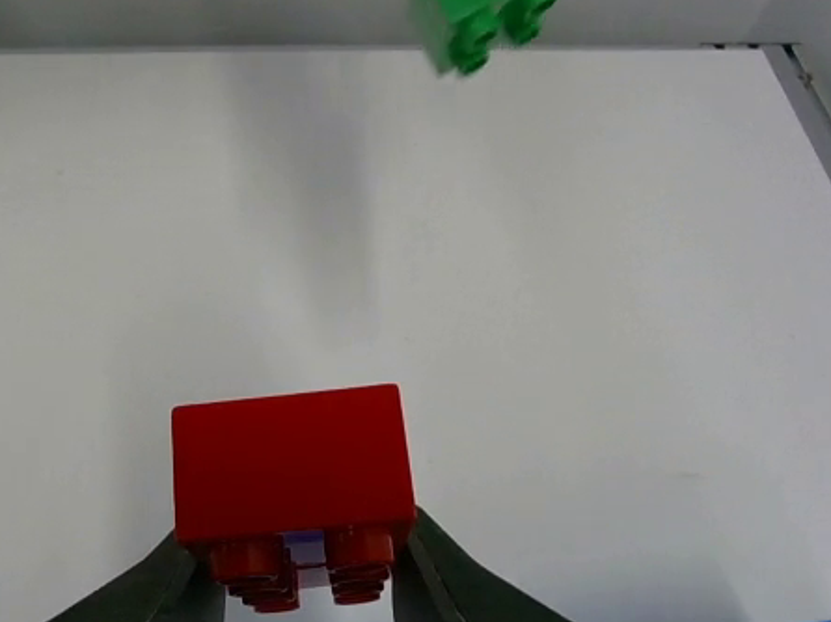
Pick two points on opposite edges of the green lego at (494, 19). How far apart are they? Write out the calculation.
Actual size ≈ 3.2 cm
Edges: (414, 19), (543, 19)
Size in the image = 543 - 414 = 129 px
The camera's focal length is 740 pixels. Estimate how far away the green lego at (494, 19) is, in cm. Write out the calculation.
Distance = focal length * actual size / size in the image = 740 * 3.2 / 129 = 18.4 cm
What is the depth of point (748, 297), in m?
0.45
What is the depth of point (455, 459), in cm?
38.8
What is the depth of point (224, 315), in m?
0.41
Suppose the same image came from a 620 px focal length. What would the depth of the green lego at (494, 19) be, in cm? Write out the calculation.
Distance = focal length * actual size / size in the image = 620 * 3.2 / 129 = 15.4 cm
